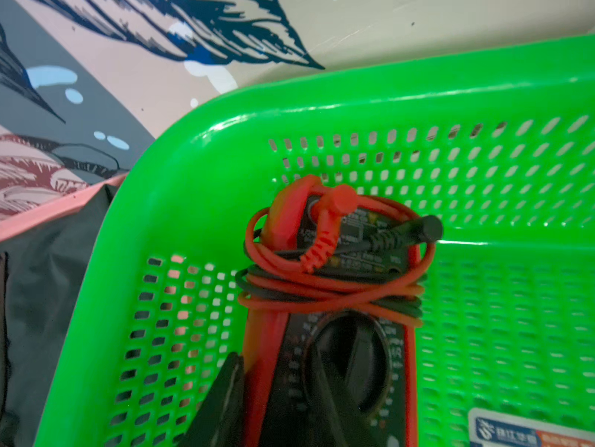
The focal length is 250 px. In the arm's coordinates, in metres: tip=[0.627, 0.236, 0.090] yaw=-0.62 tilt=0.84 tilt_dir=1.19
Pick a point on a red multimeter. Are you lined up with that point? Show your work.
Red multimeter: at (261, 348)
Spot straight below the gripper: (276, 364)
Gap right in the picture: about 0.000 m
Gap up in the picture: about 0.006 m
Picture right, in the arm's axes = (cos(yaw), sin(yaw)) = (cos(-0.62), sin(-0.62)) = (0.814, -0.581)
Picture up, in the arm's axes = (-sin(yaw), cos(yaw)) = (0.581, 0.814)
Move = gap right * picture right + gap up * picture up = 0.000 * (0.814, -0.581) + 0.006 * (0.581, 0.814) = (0.003, 0.005) m
Goal = tip + move = (0.627, 0.236) + (0.003, 0.005) = (0.630, 0.241) m
Length of the move = sqrt(0.003^2 + 0.005^2) = 0.006 m
Lined up (within 0.02 m)? 0.006 < 0.02, so yes
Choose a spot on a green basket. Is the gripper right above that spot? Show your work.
Green basket: at (186, 154)
Spot straight below the gripper: (276, 364)
Gap right in the picture: about -0.035 m
Gap up in the picture: about 0.077 m
Picture right, in the arm's axes = (cos(yaw), sin(yaw)) = (cos(-0.62), sin(-0.62)) = (0.814, -0.581)
Picture up, in the arm's axes = (-sin(yaw), cos(yaw)) = (0.581, 0.814)
Move = gap right * picture right + gap up * picture up = -0.035 * (0.814, -0.581) + 0.077 * (0.581, 0.814) = (0.016, 0.083) m
Goal = tip + move = (0.627, 0.236) + (0.016, 0.083) = (0.643, 0.319) m
Length of the move = sqrt(0.016^2 + 0.083^2) = 0.085 m
Lined up (within 0.02 m)? 0.085 >= 0.02, so no
